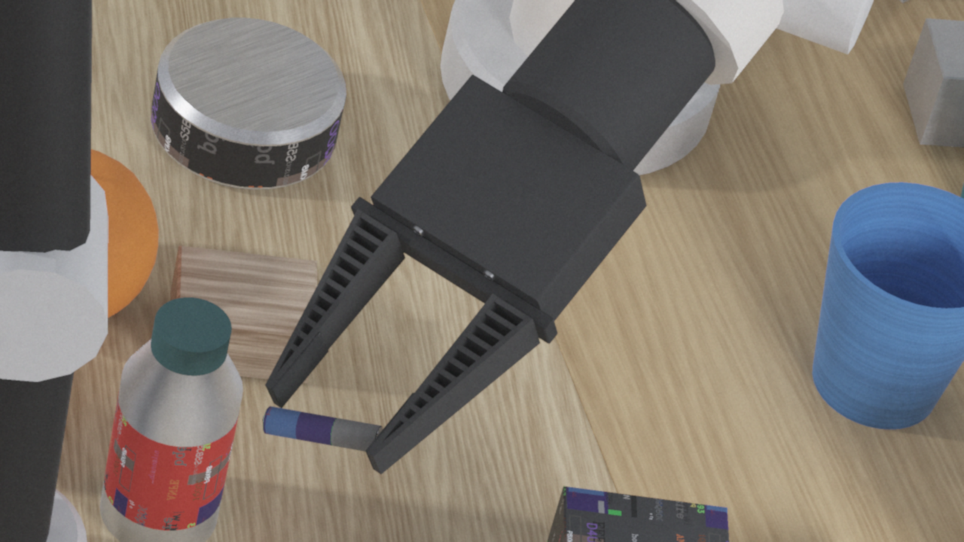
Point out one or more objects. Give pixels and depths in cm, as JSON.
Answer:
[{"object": "can", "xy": [248, 103], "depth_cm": 163.5}, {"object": "bottle", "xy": [173, 428], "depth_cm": 143.0}]

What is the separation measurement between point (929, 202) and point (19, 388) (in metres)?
0.451

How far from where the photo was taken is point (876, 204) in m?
1.599

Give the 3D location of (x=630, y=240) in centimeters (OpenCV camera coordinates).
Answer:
(6.7, -1.4, 166.7)

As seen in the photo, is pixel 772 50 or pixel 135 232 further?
pixel 772 50

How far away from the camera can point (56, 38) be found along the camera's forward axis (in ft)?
4.046

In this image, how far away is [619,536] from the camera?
55.74 inches

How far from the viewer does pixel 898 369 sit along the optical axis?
5.169 feet

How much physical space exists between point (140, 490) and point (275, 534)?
2.73 inches

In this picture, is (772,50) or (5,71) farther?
(772,50)

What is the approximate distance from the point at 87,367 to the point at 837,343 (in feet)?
1.051

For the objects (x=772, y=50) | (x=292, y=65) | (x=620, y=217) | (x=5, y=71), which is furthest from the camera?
(x=772, y=50)

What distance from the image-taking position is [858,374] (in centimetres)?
158.7

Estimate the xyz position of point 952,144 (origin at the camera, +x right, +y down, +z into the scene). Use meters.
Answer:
(0.224, -0.060, 1.755)

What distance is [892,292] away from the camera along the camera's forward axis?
5.350 feet

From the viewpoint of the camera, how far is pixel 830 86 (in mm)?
1774

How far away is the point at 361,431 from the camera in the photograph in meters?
1.357

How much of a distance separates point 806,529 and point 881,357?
8.1 centimetres
